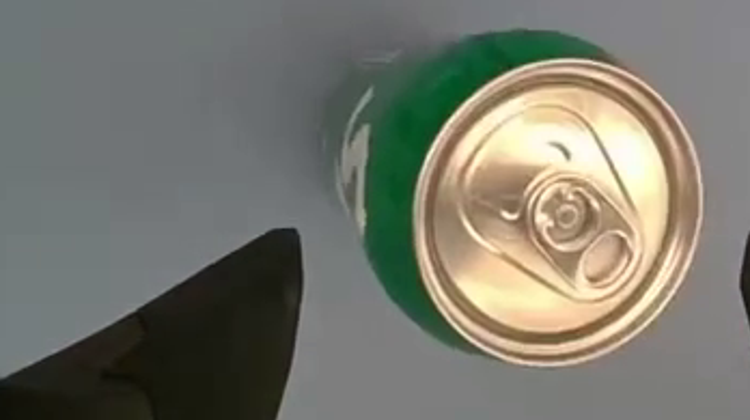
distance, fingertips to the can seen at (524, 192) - 12 mm
